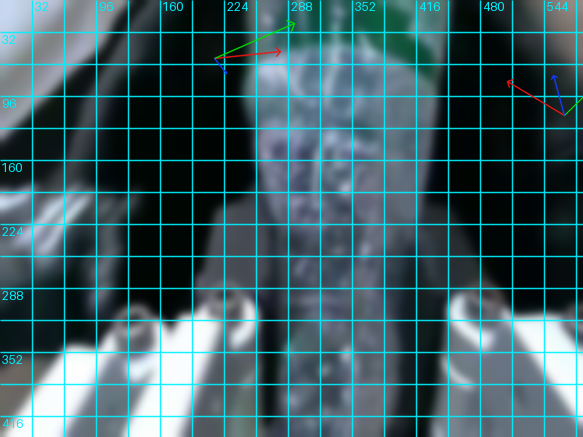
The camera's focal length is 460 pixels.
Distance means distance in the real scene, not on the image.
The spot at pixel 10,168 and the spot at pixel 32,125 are 0.046 m apart.
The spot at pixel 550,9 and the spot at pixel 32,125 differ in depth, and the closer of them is the spot at pixel 32,125.
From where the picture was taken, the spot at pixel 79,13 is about 0.491 m away.
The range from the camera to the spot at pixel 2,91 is 0.461 m.
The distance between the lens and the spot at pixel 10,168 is 0.522 m.
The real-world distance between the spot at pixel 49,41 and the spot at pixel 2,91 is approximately 0.061 m.
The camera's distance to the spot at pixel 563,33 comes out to 0.692 m.
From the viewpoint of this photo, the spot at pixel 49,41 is 0.478 m away.
